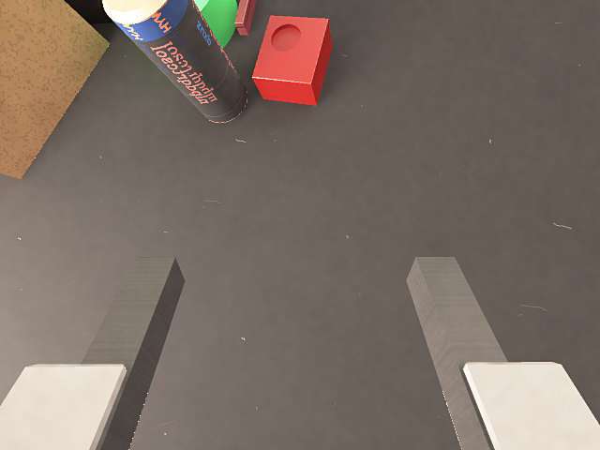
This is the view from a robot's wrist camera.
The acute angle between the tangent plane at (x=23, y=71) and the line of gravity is 0°.
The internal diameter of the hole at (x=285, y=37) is 0.029 metres.
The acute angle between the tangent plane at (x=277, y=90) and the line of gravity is 0°.
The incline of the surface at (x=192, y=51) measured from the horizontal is 90°.
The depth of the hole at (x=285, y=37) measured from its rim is 0.004 metres.
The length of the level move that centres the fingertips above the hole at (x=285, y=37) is 0.219 metres.
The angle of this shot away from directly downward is 15°.
